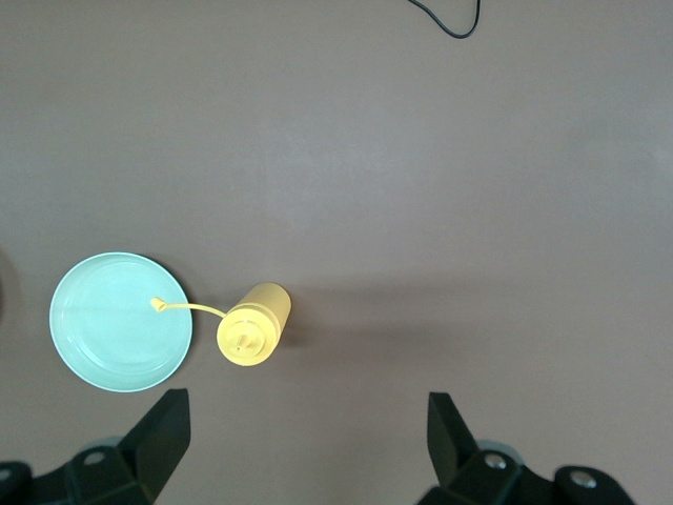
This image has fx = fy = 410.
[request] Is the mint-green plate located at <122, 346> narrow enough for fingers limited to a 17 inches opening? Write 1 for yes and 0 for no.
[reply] 1
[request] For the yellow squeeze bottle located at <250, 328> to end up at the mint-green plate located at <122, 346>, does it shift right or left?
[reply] left
